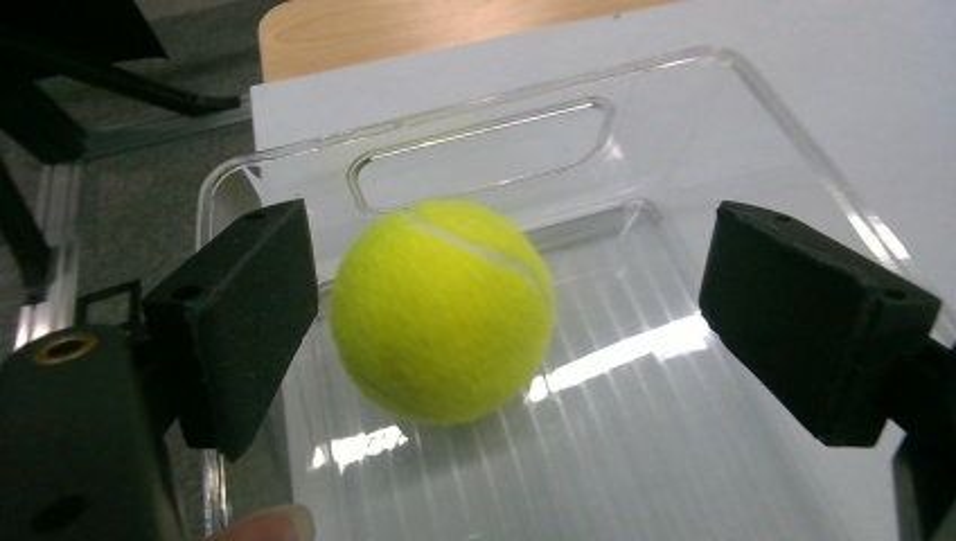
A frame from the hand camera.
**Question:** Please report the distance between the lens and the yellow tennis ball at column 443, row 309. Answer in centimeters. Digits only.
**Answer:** 12.2

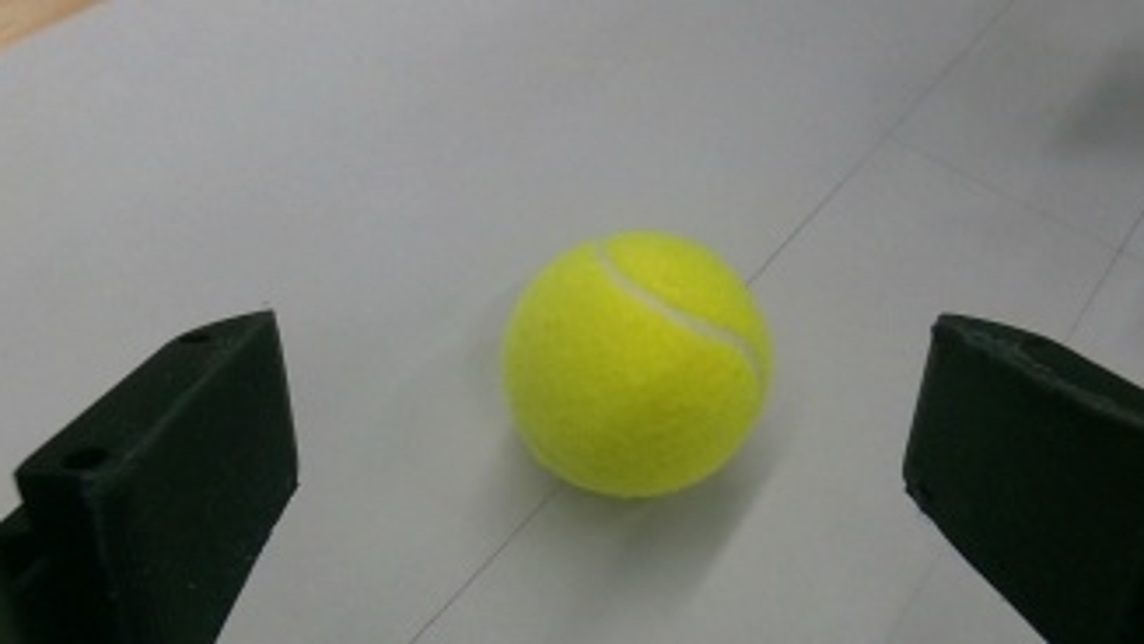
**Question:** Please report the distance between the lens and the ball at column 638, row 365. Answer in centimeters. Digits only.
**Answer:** 16.3

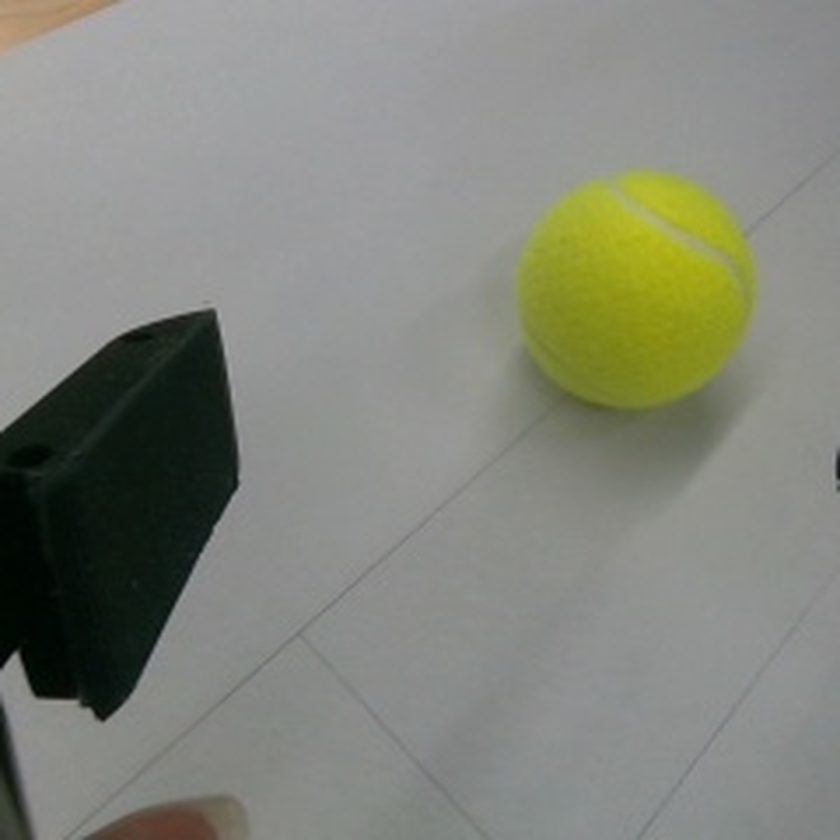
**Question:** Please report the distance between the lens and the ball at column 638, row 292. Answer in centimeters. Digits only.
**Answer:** 18.9

